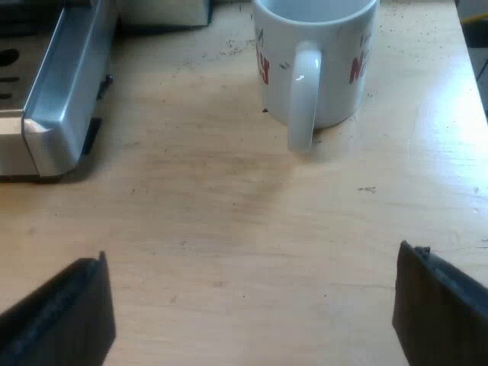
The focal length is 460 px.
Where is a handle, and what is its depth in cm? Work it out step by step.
Location: (306, 81)
Edge pixels: (298, 152), (309, 42)
Size in the image = √((309 − 298)² + (152 − 42)²) = 111 px
Physical size ≈ 7.2 cm
Depth = focal length × physical size / size in the image = 460 × 7.2 / 111 = 29.8 cm
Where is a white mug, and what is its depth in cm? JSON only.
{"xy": [313, 42], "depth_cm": 28.0}
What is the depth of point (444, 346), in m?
0.087
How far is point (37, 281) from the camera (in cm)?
30.3
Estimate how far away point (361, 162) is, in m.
0.330
